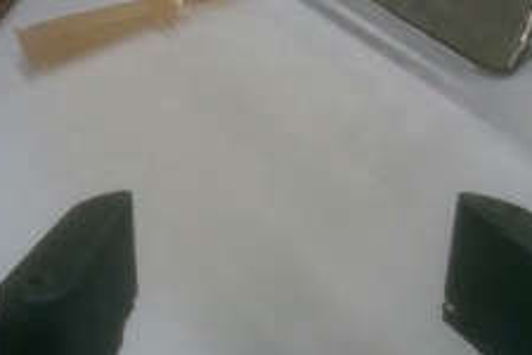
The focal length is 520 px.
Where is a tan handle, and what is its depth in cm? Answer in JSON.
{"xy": [67, 36], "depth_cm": 25.3}
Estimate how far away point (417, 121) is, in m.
0.222
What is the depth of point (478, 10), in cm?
21.7
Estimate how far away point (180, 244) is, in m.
0.196
